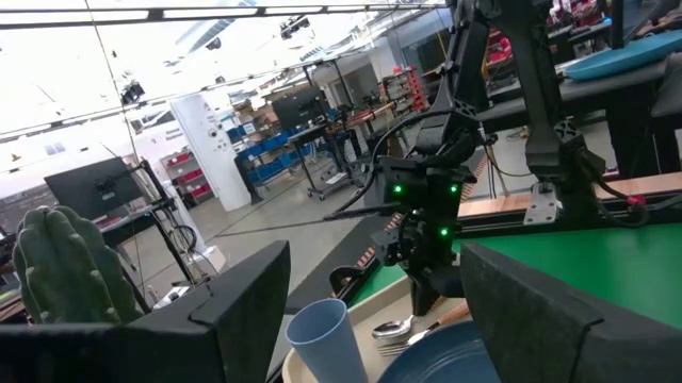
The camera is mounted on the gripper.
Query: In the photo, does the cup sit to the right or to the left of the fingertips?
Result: Left.
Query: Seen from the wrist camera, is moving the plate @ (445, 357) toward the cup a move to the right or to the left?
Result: Left.
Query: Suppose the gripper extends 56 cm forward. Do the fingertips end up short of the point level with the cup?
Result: No.
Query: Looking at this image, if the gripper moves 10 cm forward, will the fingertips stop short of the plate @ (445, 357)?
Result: Yes.
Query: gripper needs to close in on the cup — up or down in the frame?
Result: Down.
